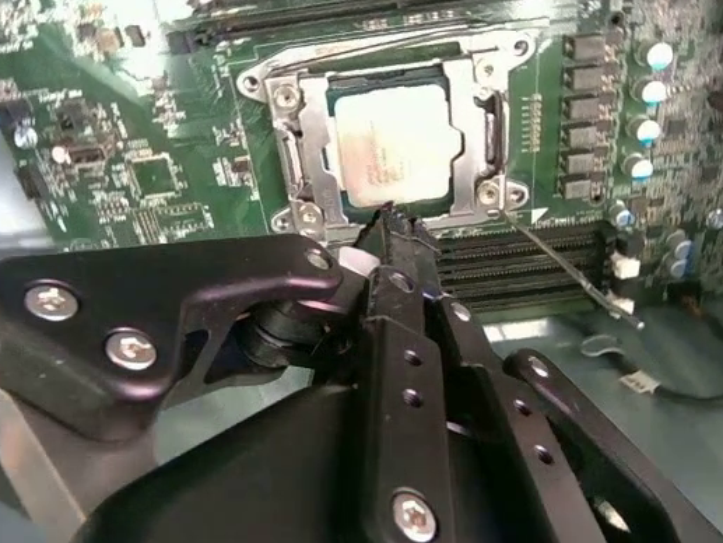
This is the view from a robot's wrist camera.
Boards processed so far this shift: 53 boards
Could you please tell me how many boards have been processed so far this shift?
53 boards
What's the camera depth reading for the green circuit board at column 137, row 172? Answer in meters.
0.212
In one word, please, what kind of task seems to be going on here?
Assembly
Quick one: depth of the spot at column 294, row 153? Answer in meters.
0.202
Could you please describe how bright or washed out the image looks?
Bright, with some glare
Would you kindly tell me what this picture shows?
A black robotic gripper reaches over a green circuit board towards a square metal-topped processor in its socket.
